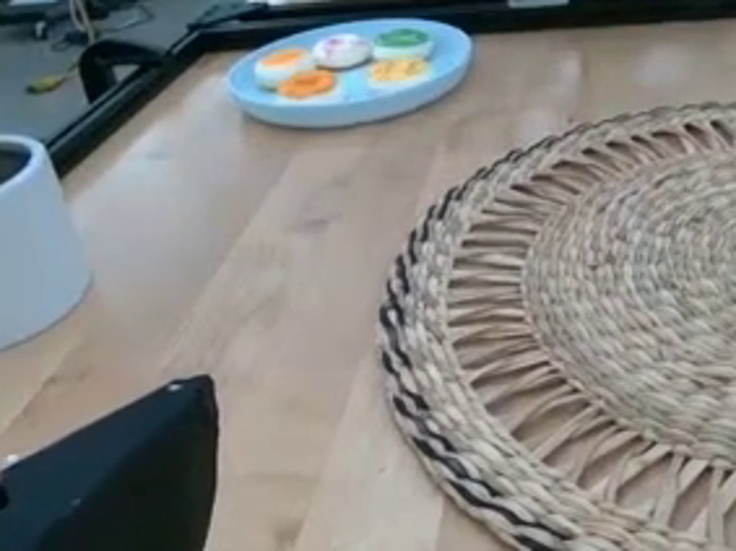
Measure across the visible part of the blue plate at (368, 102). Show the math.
Physical span ≈ 17.7 cm
Edge pixels: (233, 91), (472, 54)
Apparent span = √((472 − 233)² + (91 − 54)²) = 242 px
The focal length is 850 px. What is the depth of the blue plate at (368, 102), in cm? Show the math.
Distance from the camera = focal length × physical span ÷ apparent span = 850 × 17.7 ÷ 242 = 62.2 cm
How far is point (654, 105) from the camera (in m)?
0.544
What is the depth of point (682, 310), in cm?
34.9
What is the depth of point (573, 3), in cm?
69.7
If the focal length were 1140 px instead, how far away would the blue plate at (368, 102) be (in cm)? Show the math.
Distance from the camera = focal length × physical span ÷ apparent span = 1140 × 17.7 ÷ 242 = 83.4 cm
